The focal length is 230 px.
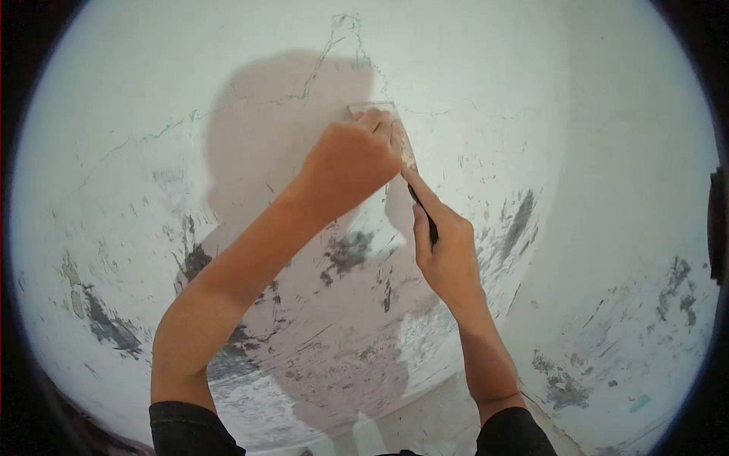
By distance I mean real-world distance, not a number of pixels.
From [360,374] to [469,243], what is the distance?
1.898ft

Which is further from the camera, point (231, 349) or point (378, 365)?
point (378, 365)

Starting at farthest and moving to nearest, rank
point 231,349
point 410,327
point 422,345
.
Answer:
point 422,345
point 410,327
point 231,349

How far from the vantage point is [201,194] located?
227 millimetres

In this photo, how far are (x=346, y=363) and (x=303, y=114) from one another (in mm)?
571

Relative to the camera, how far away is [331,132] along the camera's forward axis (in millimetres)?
187

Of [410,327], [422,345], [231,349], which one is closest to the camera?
[231,349]

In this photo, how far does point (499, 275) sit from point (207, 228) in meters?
0.843

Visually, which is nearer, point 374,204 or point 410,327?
point 374,204

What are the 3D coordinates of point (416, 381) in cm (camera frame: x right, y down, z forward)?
(21.6, 71.8, 88.8)

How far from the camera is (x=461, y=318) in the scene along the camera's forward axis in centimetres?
24.6

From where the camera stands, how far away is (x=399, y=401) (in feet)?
3.116

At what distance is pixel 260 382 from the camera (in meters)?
0.430

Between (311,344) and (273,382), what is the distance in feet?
0.599

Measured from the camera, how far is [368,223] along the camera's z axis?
367 mm

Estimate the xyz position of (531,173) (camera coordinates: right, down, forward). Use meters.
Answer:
(0.477, -0.154, 0.555)

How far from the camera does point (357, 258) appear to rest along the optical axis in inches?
15.33

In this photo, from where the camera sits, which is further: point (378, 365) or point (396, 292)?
point (378, 365)

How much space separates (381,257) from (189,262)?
12.55 inches

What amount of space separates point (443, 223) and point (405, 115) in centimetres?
17.1

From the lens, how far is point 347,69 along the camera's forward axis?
0.242 meters

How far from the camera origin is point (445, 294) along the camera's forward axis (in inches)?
9.60

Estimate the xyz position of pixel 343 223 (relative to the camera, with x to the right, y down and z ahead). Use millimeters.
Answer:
(-39, -4, 345)
